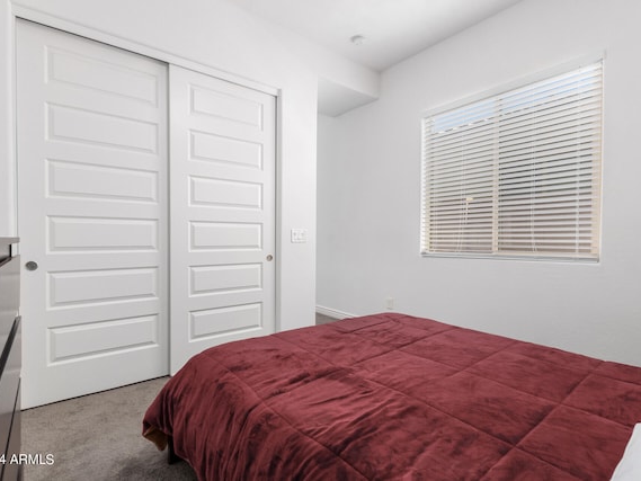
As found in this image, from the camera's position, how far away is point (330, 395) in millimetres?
1064

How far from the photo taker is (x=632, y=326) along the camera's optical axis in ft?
6.93

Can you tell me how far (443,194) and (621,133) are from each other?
1402 mm

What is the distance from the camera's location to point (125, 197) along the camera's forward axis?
95.3 inches

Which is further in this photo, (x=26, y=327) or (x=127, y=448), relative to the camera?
(x=26, y=327)

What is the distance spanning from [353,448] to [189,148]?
2450 mm

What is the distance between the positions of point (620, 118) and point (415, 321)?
1.91m

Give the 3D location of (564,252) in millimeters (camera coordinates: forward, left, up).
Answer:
(2461, -1811, -92)

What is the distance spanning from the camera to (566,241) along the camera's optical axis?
8.04ft

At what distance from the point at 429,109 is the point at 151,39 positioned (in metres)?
2.43

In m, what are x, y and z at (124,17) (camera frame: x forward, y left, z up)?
(2.33, 1.29, 1.47)

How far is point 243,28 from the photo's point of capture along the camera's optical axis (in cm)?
284

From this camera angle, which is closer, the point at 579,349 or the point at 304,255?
the point at 579,349

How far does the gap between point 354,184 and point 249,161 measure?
63.3 inches

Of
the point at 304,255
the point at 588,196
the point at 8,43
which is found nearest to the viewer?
the point at 8,43

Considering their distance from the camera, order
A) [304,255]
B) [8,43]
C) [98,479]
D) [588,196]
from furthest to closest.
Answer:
[304,255] → [588,196] → [8,43] → [98,479]

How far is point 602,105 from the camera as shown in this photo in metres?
2.26

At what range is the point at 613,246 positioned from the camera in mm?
2198

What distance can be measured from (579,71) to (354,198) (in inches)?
95.6

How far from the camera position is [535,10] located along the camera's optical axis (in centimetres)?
256

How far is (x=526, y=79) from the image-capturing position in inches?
104

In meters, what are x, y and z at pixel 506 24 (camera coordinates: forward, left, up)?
(2.74, -1.52, 1.77)

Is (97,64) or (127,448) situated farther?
(97,64)
